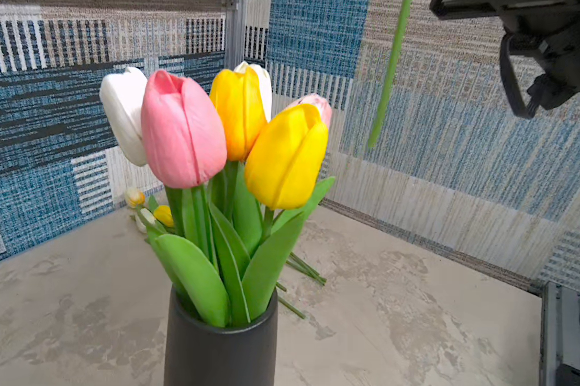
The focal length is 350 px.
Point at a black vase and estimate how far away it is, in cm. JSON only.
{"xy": [219, 361], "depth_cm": 20.8}
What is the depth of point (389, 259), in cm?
64.4
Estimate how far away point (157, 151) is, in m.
0.144
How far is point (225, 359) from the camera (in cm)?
20.8
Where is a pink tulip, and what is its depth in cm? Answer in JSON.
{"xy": [181, 122], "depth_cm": 13.8}
